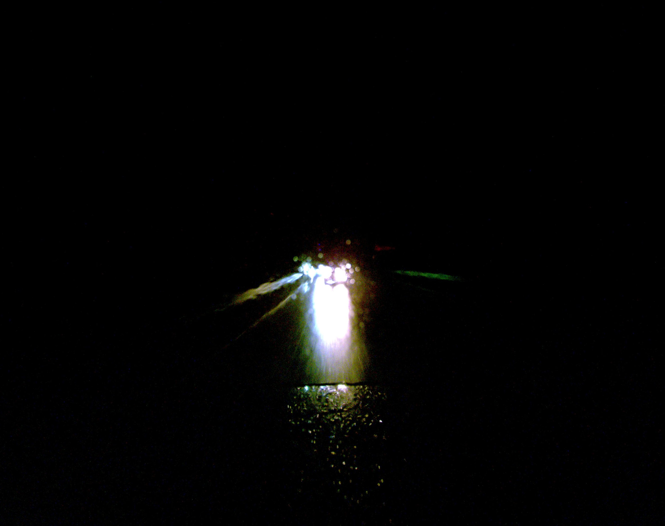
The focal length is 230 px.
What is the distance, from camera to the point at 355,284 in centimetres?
1832

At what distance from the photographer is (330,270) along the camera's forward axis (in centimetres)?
1945

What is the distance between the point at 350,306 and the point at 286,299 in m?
3.66

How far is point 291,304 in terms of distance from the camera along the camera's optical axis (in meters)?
9.94

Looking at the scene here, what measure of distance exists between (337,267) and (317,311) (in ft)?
46.2

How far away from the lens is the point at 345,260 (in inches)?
802

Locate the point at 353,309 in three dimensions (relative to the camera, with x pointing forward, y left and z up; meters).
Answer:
(8.65, -0.74, -1.61)

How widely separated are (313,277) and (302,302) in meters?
20.1

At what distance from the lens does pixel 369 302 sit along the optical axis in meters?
10.0

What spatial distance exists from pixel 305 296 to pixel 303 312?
419 centimetres

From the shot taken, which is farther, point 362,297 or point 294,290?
point 294,290

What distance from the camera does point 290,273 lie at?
1657 inches

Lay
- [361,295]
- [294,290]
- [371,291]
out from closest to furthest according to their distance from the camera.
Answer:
[361,295]
[371,291]
[294,290]

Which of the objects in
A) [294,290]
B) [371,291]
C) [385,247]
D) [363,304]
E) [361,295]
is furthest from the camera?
[385,247]

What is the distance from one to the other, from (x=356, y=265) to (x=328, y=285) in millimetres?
55502

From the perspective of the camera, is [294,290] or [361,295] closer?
[361,295]

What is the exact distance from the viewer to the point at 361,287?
1618 cm

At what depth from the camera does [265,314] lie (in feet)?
25.8

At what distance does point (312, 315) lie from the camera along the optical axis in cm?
782

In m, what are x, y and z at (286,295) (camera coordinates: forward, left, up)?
(12.76, 2.56, -1.62)

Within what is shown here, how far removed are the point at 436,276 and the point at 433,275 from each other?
0.53 m

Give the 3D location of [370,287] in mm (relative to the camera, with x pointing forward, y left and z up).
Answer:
(15930, -2507, -1482)
